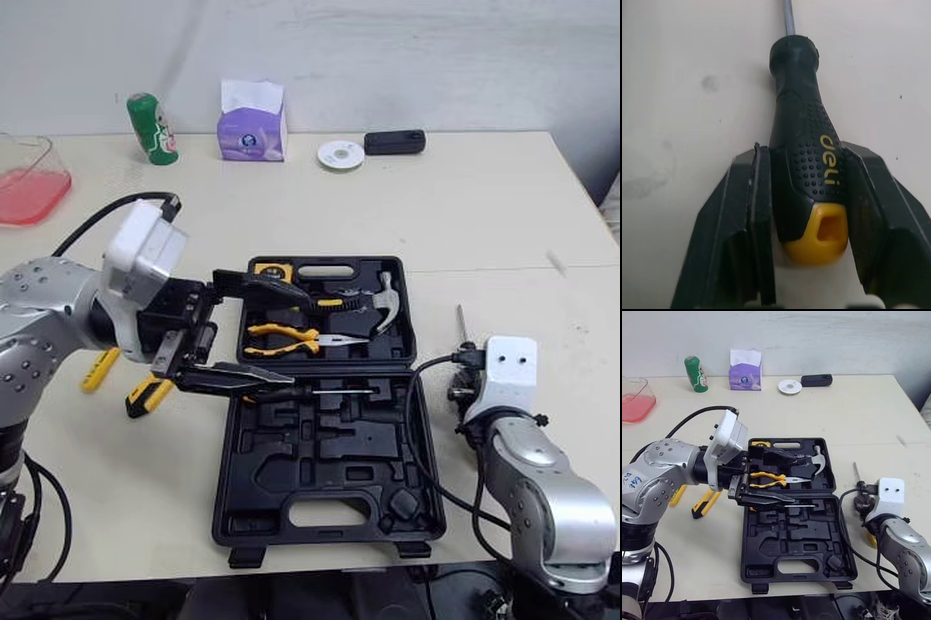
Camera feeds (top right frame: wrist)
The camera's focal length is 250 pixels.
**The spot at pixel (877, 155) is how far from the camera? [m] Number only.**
0.074

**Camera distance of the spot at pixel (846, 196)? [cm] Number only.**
7.6

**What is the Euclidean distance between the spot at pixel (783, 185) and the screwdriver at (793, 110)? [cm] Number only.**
2.8

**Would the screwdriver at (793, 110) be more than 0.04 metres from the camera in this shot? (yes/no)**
Yes.

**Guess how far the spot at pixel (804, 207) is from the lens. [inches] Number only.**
2.9

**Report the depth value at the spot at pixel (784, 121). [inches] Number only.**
3.5

